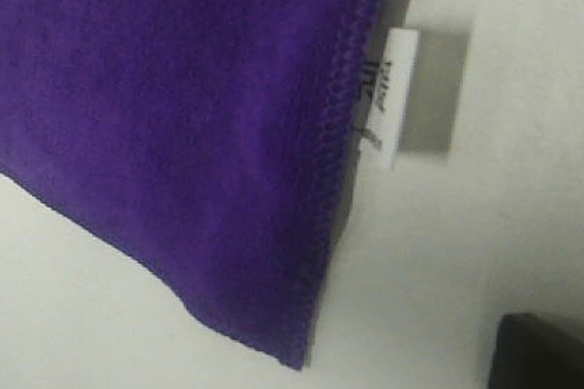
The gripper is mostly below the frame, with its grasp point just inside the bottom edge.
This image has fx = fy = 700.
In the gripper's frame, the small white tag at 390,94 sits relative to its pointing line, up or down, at 4.2 cm up.
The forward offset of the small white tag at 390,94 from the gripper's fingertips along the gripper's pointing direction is 2.8 cm.
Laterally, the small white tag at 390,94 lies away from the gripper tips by 3.0 cm right.
